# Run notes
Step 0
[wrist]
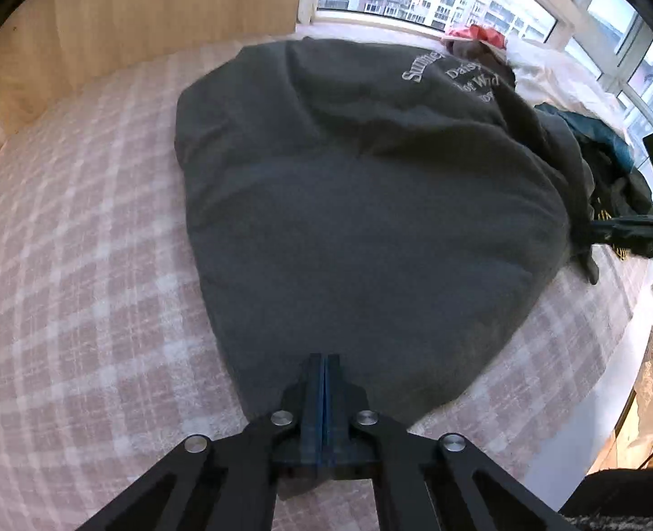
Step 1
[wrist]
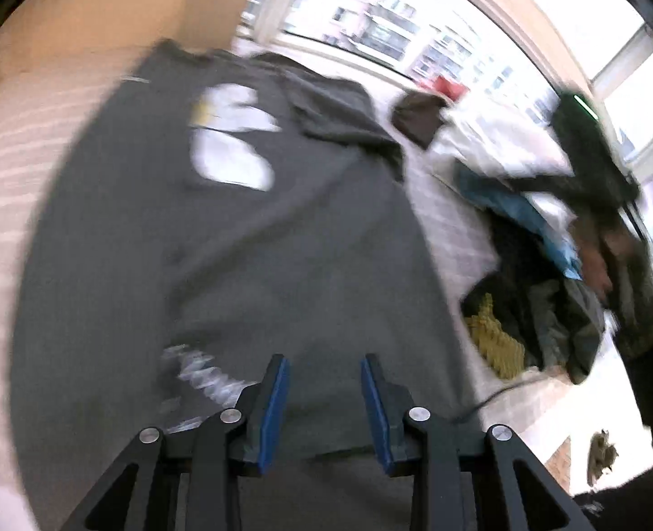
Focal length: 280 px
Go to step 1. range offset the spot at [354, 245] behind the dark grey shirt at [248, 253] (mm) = 47
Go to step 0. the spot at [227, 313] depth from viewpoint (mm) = 136
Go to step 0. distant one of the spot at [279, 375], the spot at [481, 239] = spot at [481, 239]
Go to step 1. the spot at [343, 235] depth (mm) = 234
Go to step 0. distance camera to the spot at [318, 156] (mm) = 175
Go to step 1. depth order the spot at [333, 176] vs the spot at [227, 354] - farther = spot at [333, 176]
